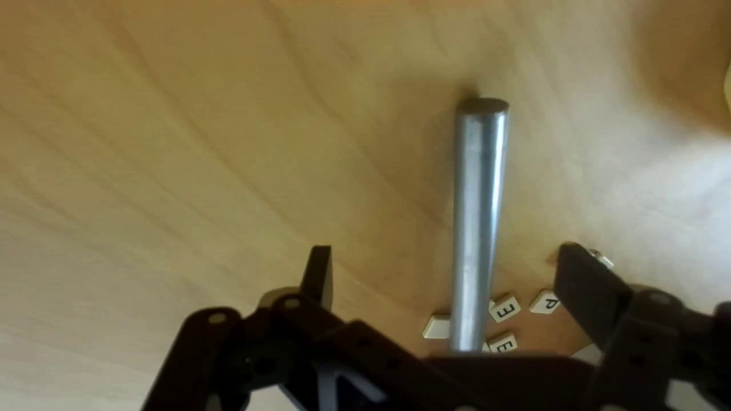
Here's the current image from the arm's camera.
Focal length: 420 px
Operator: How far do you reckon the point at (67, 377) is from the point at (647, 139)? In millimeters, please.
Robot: roughly 330 mm
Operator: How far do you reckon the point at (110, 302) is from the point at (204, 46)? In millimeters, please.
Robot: roughly 132 mm
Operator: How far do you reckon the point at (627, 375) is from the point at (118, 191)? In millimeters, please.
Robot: roughly 178 mm
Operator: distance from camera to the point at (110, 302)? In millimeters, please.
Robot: roughly 199 mm
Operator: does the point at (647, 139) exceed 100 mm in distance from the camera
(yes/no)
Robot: yes
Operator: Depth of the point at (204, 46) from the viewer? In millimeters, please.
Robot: roughly 146 mm
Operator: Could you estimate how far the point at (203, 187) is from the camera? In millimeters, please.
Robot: roughly 177 mm
